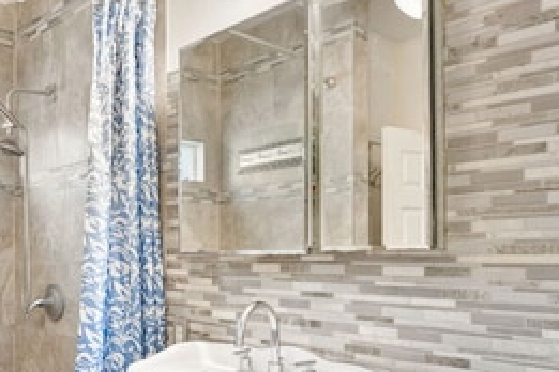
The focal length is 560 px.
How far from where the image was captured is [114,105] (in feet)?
6.28

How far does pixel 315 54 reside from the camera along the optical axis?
1.63m

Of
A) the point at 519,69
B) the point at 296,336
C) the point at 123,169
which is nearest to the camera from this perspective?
the point at 519,69

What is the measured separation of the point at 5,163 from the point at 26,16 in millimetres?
710

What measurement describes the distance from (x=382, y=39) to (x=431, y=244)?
51 centimetres

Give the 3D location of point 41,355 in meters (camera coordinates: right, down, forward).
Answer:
(-1.06, 0.76, 2.28)

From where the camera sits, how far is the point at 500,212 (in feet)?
4.36

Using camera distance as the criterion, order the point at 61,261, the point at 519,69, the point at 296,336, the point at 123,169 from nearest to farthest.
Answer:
the point at 519,69 < the point at 296,336 < the point at 123,169 < the point at 61,261

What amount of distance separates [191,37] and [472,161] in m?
0.99

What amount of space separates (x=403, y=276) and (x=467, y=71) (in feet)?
1.53

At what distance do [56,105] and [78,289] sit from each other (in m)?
0.82

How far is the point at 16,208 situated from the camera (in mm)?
2516

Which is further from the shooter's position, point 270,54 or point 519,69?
point 270,54

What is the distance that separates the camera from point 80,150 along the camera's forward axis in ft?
7.27

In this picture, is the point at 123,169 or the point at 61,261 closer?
the point at 123,169

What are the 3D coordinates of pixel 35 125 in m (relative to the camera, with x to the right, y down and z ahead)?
(-1.13, -0.29, 2.45)

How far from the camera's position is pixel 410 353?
1.41 metres

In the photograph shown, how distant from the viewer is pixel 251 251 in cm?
167

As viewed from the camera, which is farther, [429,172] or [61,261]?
[61,261]

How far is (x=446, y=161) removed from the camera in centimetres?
141

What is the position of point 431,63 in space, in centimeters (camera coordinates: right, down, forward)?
(30, -26, 142)

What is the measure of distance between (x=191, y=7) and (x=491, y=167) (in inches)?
42.7

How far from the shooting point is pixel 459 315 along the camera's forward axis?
135 cm
